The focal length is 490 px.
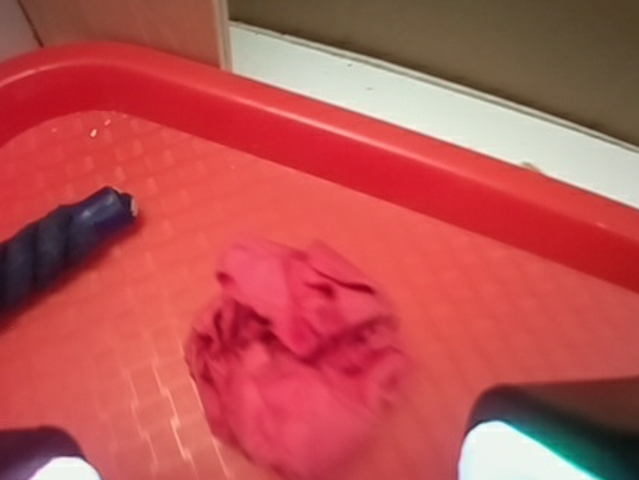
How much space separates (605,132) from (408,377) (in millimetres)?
126

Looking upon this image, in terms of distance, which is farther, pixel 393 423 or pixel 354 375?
pixel 393 423

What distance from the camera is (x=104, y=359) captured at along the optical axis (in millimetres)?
127

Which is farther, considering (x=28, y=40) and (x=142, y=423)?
(x=28, y=40)

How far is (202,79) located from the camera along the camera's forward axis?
0.151m

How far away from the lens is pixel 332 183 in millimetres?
158

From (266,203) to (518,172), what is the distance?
7.5 centimetres

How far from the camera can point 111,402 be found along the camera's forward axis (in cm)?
12.3

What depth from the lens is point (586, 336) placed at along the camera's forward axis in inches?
5.69

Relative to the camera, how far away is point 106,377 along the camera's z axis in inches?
4.94

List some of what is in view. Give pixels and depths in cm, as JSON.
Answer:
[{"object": "wad", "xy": [297, 353], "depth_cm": 9.7}]

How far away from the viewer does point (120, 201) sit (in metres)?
0.135

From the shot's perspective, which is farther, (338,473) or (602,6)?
(602,6)

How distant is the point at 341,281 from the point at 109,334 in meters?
0.071

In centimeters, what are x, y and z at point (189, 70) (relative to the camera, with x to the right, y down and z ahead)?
(-4.1, -5.3, 15.2)

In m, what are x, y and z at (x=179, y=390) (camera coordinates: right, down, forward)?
(-0.037, 0.040, 0.126)

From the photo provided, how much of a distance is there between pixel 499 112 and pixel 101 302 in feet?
0.503

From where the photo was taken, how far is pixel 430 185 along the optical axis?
0.486 ft
